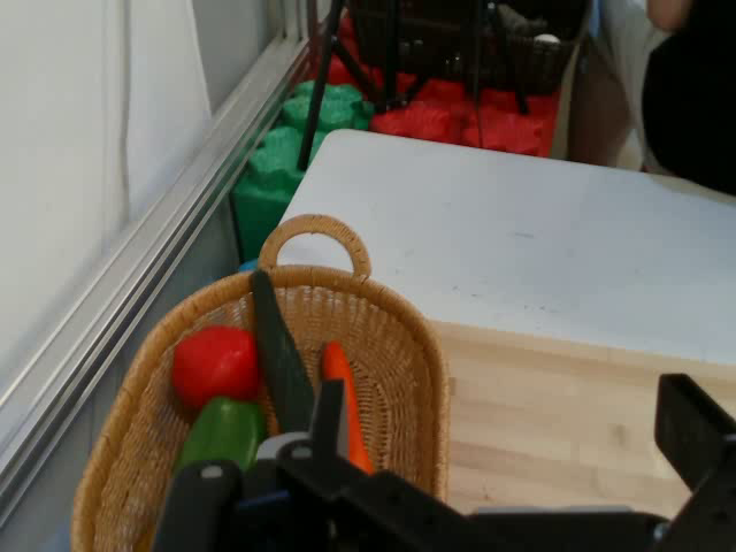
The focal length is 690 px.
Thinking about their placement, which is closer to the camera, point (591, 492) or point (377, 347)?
point (591, 492)

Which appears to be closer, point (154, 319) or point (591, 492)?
point (591, 492)

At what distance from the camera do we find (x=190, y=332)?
2.024 ft

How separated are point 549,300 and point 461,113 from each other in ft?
2.270

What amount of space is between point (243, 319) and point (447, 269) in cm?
24.2

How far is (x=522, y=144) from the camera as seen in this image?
49.61 inches

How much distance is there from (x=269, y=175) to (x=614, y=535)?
986mm

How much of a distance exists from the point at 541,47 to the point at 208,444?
3.644 feet

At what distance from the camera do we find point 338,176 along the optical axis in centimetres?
89.7

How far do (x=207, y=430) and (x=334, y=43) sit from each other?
826 mm

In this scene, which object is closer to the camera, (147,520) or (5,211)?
(147,520)

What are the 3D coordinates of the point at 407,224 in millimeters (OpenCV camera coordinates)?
(46, -60, 823)

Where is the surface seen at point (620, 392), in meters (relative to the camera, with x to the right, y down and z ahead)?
(0.229, 0.107, 0.637)

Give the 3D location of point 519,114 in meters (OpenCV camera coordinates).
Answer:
(0.289, -0.310, 1.344)

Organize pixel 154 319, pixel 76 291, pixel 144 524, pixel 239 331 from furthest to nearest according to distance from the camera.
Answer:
pixel 154 319 → pixel 76 291 → pixel 239 331 → pixel 144 524

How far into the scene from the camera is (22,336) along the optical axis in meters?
0.709

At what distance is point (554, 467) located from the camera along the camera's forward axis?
1.915 feet

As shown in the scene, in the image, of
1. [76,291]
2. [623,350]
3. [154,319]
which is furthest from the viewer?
[154,319]

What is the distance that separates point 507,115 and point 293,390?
937 millimetres

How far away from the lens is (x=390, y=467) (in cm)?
58.1

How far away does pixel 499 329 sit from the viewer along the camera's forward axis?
0.702 m

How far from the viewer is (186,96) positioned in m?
0.951

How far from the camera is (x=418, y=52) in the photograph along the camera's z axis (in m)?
1.433
